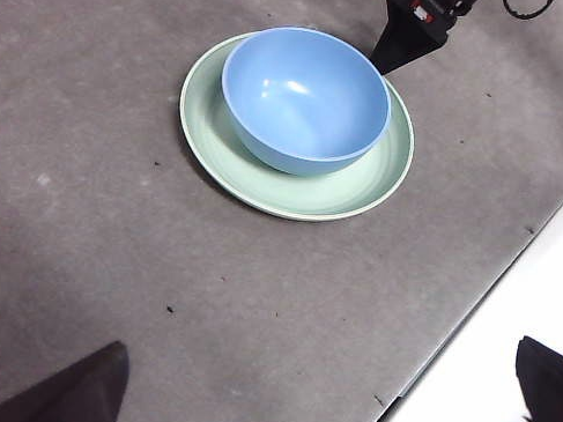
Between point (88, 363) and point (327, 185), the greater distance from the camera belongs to point (327, 185).
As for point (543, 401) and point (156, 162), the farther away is point (156, 162).
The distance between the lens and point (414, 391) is 14.4 inches.
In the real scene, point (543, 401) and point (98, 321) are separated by 12.1 inches, point to point.
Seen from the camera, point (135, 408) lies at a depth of 13.1 inches.
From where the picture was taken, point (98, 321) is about 14.0 inches away.
